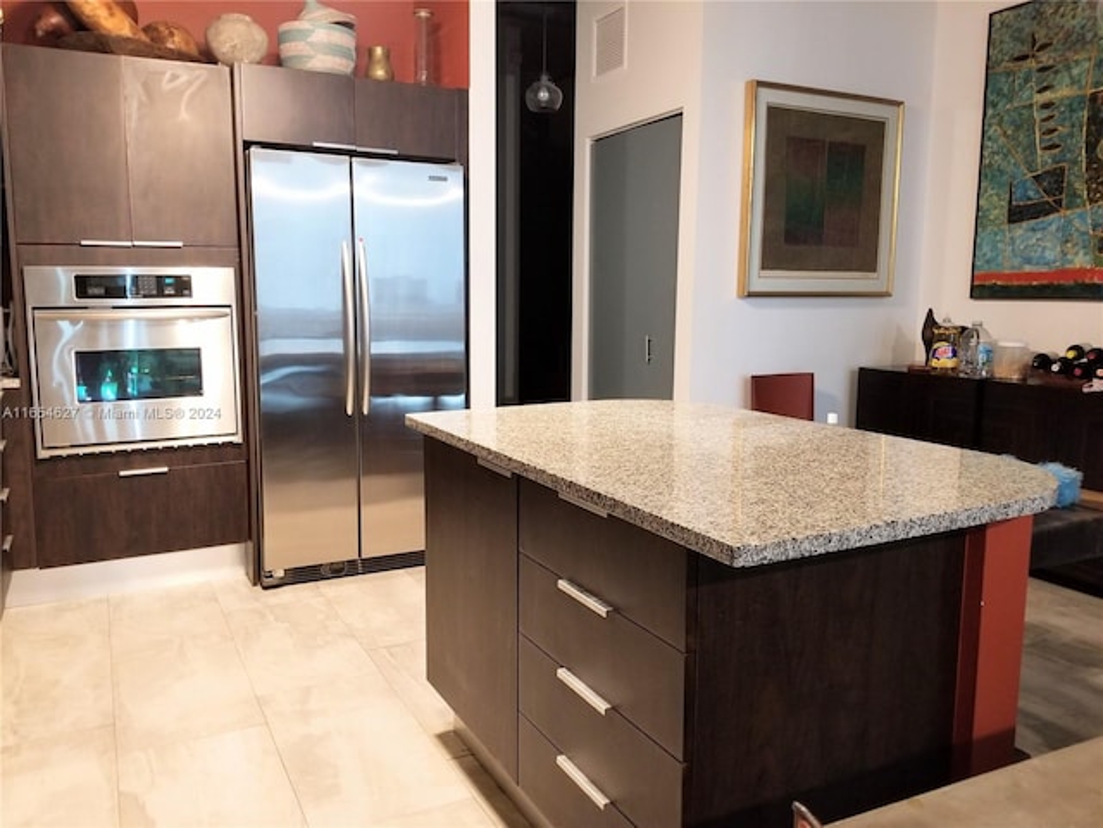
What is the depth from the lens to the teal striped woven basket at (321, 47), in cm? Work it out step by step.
Edges: (277, 43), (356, 51)
Actual size across the view ≈ 33.4 cm
Size in pixels = √((356 - 277)² + (51 - 43)²) = 79 px
Focal length ≈ 850 px
Depth = focal length × actual size / size in pixels = 850 × 33.4 / 79 = 359.4 cm
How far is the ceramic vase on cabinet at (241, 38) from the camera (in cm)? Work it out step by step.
Edges: (205, 38), (269, 39)
Actual size across the view ≈ 26.3 cm
Size in pixels = √((269 - 205)² + (39 - 38)²) = 64 px
Depth = focal length × actual size / size in pixels = 850 × 26.3 / 64 = 349.3 cm
